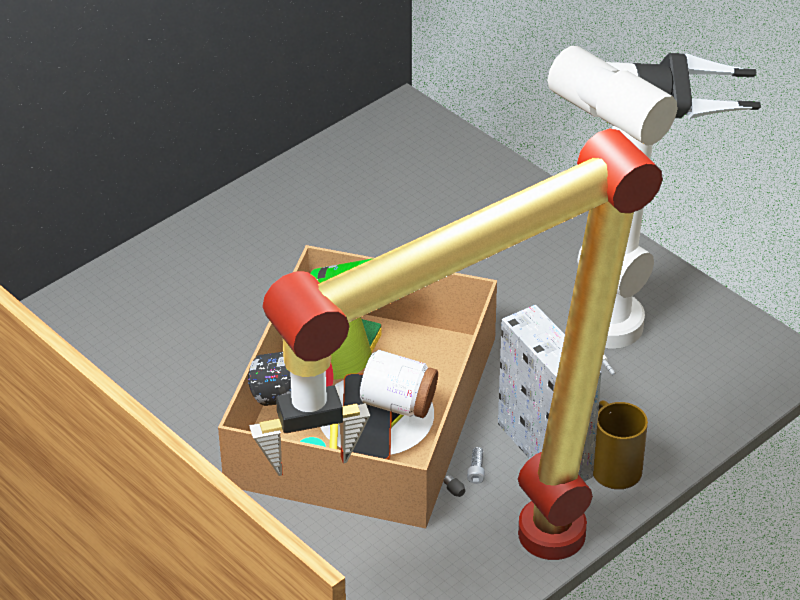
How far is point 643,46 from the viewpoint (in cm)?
523.6

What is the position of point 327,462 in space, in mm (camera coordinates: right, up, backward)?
(-100, -224, -2880)

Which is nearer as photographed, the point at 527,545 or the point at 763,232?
the point at 527,545

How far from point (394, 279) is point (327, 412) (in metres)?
0.191

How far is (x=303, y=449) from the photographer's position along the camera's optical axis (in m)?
2.876

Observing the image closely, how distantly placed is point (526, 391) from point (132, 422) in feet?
2.007

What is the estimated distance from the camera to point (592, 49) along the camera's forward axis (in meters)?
5.228

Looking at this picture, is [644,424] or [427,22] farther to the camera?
[427,22]

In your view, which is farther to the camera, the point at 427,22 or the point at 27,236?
the point at 427,22

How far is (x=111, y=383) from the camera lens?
2.634 metres

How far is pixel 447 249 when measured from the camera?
7.888 ft

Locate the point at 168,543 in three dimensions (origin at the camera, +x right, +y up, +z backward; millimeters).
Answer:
(-300, -316, -2704)

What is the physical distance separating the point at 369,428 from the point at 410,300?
26.4 cm

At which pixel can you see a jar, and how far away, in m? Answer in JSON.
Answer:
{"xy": [398, 384], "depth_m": 2.965}

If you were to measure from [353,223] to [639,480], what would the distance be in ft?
2.316

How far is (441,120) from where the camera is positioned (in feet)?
11.813

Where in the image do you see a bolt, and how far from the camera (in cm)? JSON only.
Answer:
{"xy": [476, 467], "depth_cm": 296.6}

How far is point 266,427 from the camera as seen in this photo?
97.46 inches

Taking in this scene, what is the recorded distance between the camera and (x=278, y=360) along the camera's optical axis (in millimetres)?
2953
